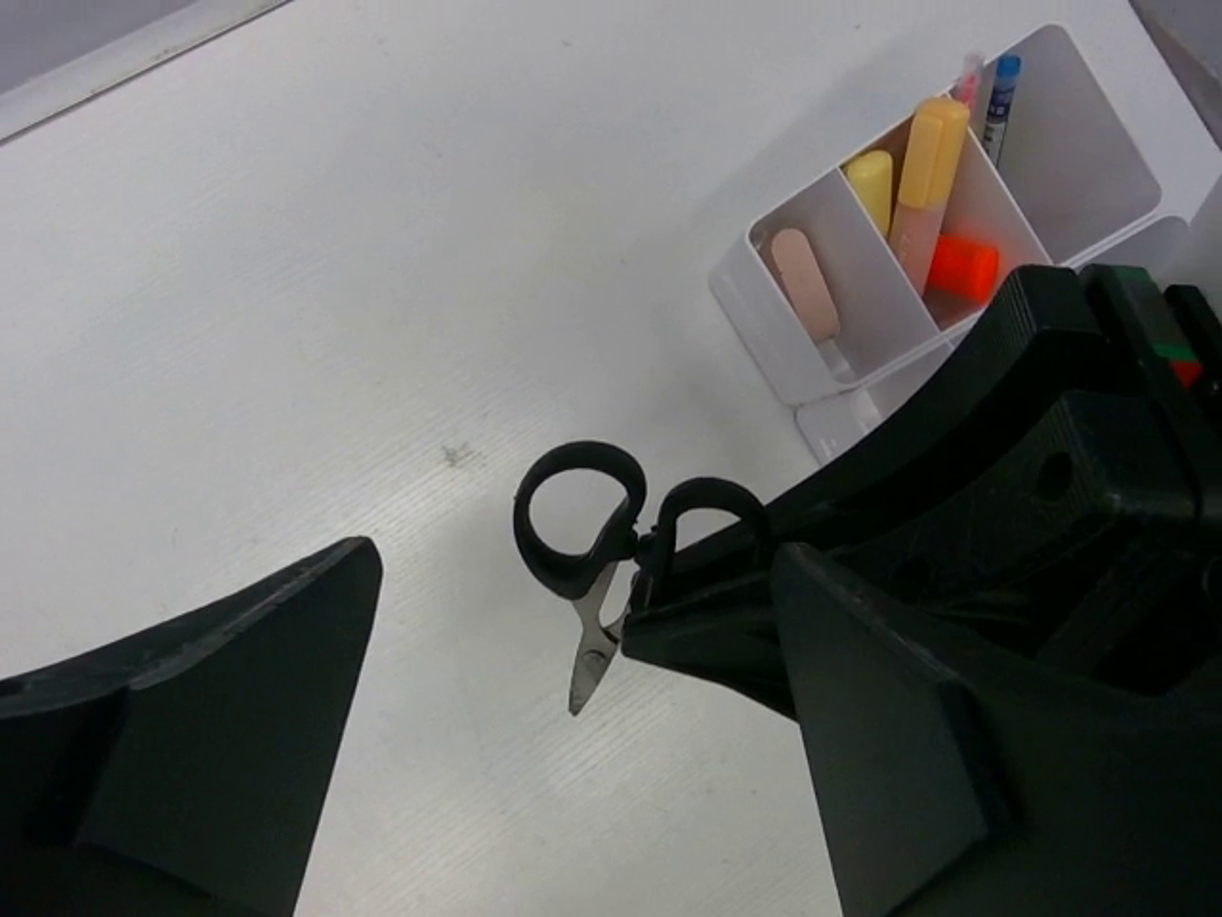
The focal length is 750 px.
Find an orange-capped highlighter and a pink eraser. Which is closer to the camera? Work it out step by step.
Orange-capped highlighter: at (940, 123), depth ≈ 31.6 cm
Pink eraser: at (787, 253), depth ≈ 38.7 cm
Comparison: 31.6 < 38.7
Closer to the camera: orange-capped highlighter
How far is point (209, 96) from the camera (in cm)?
39.1
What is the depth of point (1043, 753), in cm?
6.0
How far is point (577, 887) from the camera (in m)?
0.397
